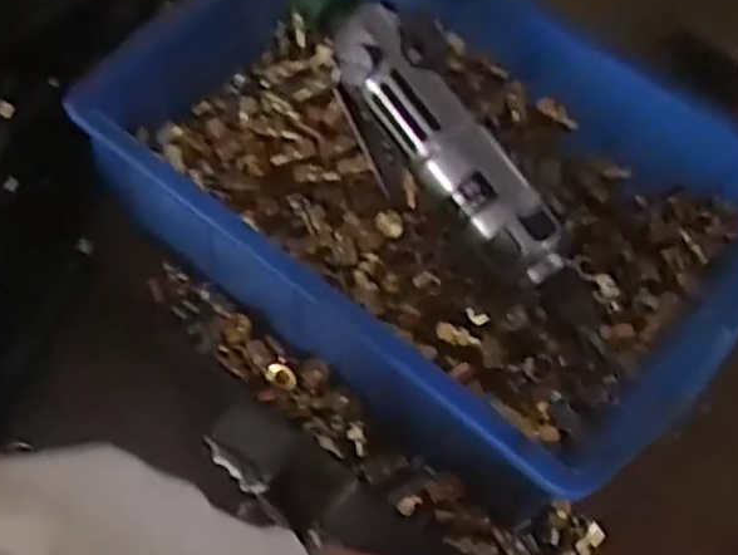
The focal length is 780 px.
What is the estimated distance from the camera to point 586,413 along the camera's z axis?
13.92 inches

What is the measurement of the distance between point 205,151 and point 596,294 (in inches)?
8.33

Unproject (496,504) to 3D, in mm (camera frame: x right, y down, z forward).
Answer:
(57, 103, 354)

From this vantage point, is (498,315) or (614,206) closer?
(498,315)

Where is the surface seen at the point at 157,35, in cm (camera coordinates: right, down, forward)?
(-10.5, -11.8, 39.3)

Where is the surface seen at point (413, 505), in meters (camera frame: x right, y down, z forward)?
(0.020, 0.104, 0.351)

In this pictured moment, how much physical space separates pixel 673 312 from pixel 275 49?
0.253 m

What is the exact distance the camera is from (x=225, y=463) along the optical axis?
0.346m

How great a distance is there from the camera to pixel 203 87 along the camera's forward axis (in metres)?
0.421

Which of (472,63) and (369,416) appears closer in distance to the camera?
(369,416)

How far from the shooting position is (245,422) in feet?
1.169

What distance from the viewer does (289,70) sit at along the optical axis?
438 mm

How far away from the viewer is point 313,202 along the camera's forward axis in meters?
0.420

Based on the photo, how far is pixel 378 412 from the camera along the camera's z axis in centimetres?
36.6

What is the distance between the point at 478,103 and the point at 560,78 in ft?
0.147

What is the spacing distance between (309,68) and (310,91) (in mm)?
18

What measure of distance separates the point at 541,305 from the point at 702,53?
9.56 inches

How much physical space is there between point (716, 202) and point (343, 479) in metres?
0.218

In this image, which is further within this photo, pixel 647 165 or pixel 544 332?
pixel 647 165

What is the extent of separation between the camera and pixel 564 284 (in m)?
0.364

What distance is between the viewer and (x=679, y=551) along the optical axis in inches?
14.60
